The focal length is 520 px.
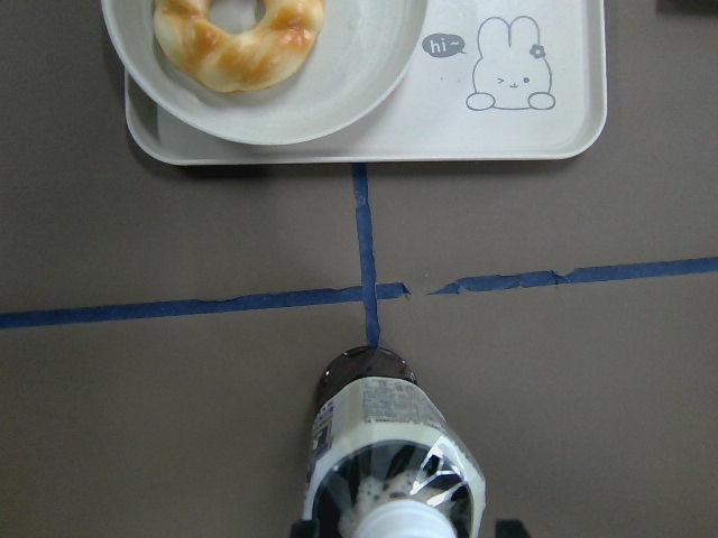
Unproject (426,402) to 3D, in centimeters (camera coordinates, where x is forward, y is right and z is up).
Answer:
(22.1, 2.8, -5.8)

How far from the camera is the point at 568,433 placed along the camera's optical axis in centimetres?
35.2

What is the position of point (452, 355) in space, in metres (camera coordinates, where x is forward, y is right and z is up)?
(0.348, 0.062, -0.059)

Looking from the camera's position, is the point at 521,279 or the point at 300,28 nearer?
the point at 300,28

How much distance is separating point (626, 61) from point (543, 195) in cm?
11.0

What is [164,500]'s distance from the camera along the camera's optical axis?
1.108 feet

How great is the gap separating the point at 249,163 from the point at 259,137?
23mm

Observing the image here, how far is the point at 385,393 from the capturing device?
22.7cm

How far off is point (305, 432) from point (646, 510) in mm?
240

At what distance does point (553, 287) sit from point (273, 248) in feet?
0.625

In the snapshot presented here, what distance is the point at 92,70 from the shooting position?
33.6 cm

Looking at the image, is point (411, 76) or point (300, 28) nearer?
point (300, 28)

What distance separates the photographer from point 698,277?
1.170 ft

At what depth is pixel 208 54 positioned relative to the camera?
308 millimetres

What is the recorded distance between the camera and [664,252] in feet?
1.166

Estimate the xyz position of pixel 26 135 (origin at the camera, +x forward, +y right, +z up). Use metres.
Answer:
(0.334, -0.216, 0.086)

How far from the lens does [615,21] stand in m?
0.355

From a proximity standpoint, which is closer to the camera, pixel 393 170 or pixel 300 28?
pixel 300 28

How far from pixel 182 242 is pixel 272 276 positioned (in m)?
0.062

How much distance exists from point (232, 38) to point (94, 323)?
0.655 feet

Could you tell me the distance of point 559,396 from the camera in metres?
0.351
